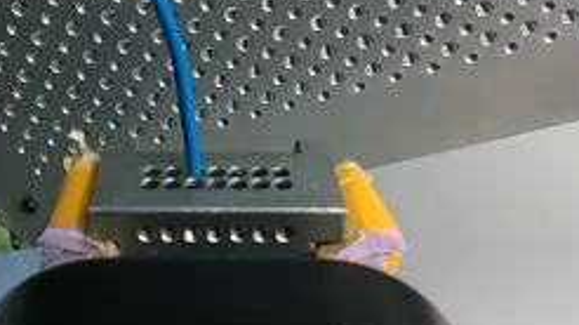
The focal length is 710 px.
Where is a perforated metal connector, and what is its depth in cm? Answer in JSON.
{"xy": [262, 208], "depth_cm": 12.1}
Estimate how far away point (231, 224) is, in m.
0.121
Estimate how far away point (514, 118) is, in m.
0.407
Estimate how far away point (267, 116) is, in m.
0.406
